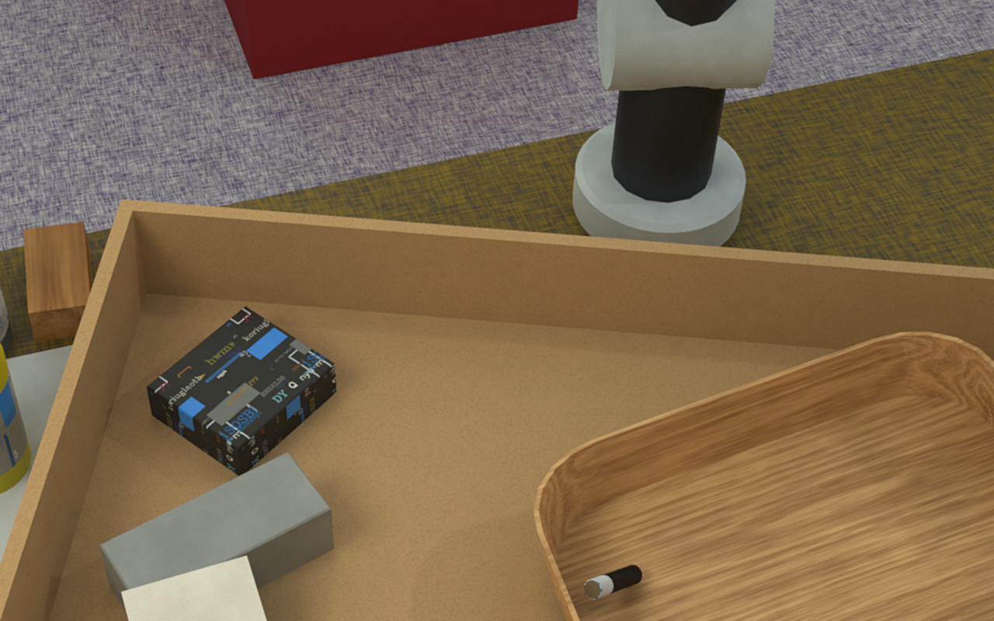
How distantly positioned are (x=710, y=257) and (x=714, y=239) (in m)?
0.097

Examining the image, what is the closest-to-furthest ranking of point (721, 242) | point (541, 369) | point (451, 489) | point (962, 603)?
point (962, 603)
point (451, 489)
point (541, 369)
point (721, 242)

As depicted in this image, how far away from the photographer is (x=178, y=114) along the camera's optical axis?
86.30 inches

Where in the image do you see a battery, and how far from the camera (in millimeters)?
[613, 581], 878 millimeters

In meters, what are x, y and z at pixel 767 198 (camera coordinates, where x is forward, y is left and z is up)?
(1.145, -0.182, 0.076)

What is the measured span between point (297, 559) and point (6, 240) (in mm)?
1225

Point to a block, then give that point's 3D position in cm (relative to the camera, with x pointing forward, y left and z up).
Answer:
(57, 279), at (103.8, 26.8, 1.9)

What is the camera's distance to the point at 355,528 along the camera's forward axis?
0.948 metres

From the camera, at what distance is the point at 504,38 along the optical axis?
2320 millimetres

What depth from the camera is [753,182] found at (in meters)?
1.155

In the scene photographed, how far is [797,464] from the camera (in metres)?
0.943

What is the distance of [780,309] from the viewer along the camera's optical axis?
1.028 metres

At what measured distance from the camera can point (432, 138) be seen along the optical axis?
2.177 m

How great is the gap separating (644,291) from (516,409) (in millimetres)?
106

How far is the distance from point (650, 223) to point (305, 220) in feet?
0.724

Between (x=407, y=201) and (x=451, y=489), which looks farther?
(x=407, y=201)

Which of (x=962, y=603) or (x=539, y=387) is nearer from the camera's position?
(x=962, y=603)

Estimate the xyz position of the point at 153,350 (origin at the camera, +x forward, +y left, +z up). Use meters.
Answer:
(1.032, 0.208, -0.024)

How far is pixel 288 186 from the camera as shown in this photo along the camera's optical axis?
210.8 cm
